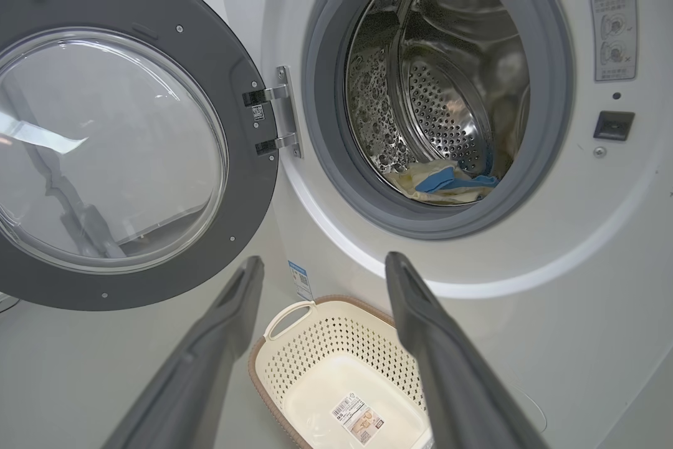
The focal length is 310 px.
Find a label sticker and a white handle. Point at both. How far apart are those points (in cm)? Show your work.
Label sticker: at (357, 416), depth ≈ 51.2 cm
White handle: at (302, 304), depth ≈ 55.7 cm
Offset in the image plane ≈ 20.3 cm
Depth offset = 55.7 − 51.2 = 4.5 cm
Total distance = √(offset in the image plane² + depth offset²) = √(20.3² + 4.5²) = 20.8 cm
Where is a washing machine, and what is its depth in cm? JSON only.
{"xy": [310, 108], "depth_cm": 45.0}
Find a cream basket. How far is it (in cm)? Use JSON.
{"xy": [333, 357], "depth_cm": 61.3}
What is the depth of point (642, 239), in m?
0.230
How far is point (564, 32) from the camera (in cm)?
22.2
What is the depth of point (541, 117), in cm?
25.4
